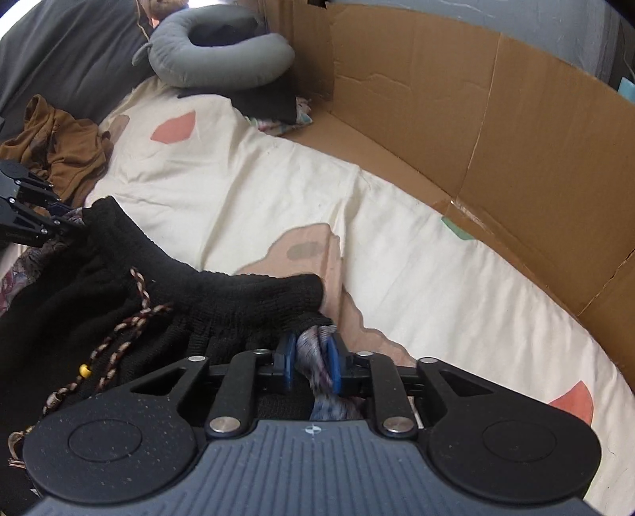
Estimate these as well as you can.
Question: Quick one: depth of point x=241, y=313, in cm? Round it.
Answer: I'd say 15 centimetres.

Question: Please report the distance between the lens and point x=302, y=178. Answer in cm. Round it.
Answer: The depth is 33 centimetres.

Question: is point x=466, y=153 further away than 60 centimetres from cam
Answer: no

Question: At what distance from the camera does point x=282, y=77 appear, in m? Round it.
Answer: Around 0.45 metres.

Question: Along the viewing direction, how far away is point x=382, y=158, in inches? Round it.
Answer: 16 inches, roughly.

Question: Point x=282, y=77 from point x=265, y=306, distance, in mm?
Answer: Approximately 467 millimetres.

